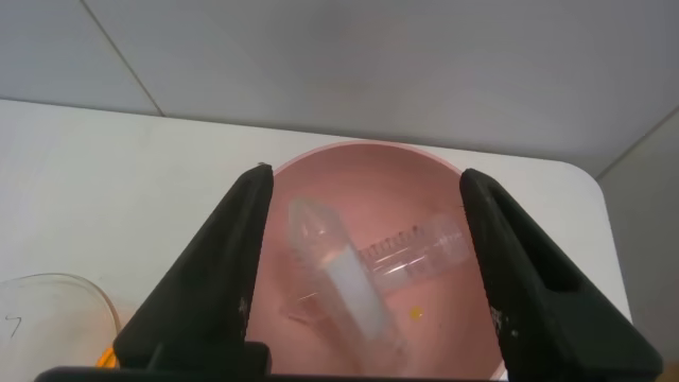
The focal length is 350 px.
closer one (the small yellow drop at pixel <415, 313>, point <451, 111>) = small yellow drop at pixel <415, 313>
depth order the pink bowl at pixel <366, 150> vs point <70, 59> - farther = point <70, 59>
depth at point <288, 175> (centimetres) = 20.4
measured distance point <177, 290> to the pink bowl at pixel <366, 150> (centimetres) = 15.5
proximity winner point <435, 333> vs point <169, 201> = point <435, 333>
deeper of point <590, 80> and point <177, 290> = point <590, 80>
the small yellow drop at pixel <415, 313> to point <435, 333> dist (centimetres) = 1.7
